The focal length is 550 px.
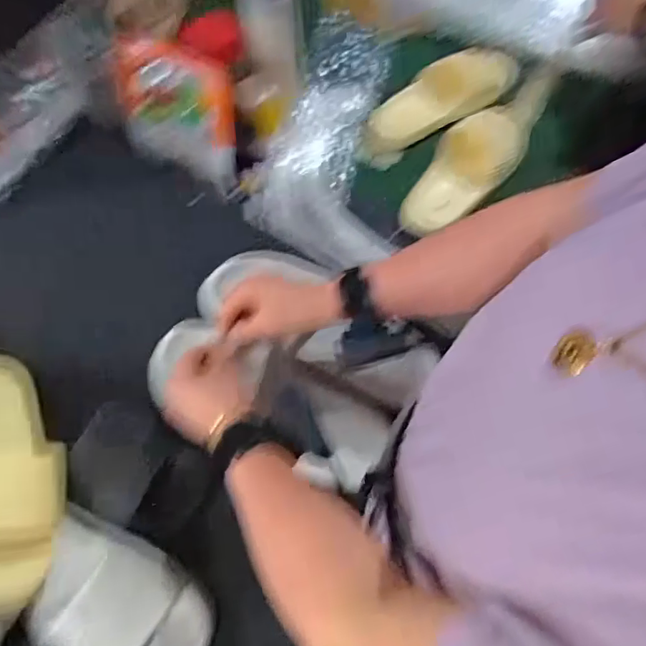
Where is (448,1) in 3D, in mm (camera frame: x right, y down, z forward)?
(237, -605, 1047)

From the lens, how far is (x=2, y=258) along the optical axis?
2.822 feet

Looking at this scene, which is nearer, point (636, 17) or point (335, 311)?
point (335, 311)

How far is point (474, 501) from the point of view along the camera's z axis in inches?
11.34

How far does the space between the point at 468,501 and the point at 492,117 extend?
29.51 inches

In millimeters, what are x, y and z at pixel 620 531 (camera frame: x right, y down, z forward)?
(105, 73, 188)

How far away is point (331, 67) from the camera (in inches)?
35.85

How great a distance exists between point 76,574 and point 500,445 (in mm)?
448

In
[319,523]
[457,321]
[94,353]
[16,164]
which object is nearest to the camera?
[319,523]

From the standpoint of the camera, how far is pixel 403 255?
1.700ft

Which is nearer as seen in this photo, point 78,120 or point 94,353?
point 78,120

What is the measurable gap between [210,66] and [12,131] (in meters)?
0.277

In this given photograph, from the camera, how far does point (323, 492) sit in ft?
1.369

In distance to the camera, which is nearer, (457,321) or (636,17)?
(457,321)

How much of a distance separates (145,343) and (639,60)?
93.0 centimetres

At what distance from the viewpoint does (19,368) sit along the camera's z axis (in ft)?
1.988

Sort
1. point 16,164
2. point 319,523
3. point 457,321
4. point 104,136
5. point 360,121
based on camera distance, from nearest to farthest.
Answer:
point 319,523
point 457,321
point 16,164
point 104,136
point 360,121

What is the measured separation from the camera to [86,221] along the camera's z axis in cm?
84.4

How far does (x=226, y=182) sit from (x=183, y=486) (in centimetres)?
46.1

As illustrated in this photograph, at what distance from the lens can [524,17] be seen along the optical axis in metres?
0.942

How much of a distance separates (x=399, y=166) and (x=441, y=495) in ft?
2.139

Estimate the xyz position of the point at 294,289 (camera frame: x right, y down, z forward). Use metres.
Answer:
(-0.028, -0.033, 0.540)

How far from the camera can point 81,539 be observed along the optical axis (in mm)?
547
